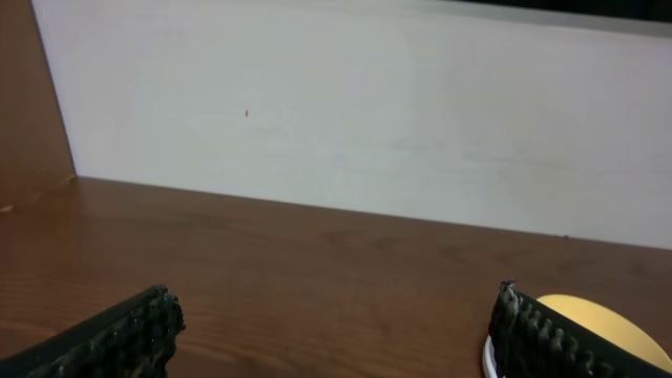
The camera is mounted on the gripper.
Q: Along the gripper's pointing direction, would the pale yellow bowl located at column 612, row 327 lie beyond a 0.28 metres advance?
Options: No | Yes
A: No
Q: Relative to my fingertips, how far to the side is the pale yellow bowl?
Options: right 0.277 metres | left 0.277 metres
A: right 0.277 metres
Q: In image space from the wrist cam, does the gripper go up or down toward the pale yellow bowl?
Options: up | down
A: down
